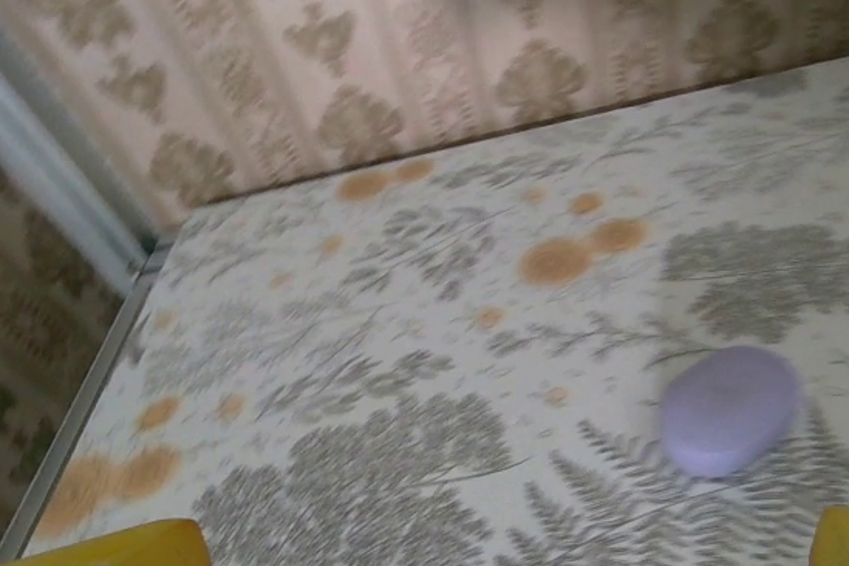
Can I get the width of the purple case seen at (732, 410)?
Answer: 4.3 centimeters
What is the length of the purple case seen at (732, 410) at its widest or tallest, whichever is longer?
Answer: 6.1 centimeters
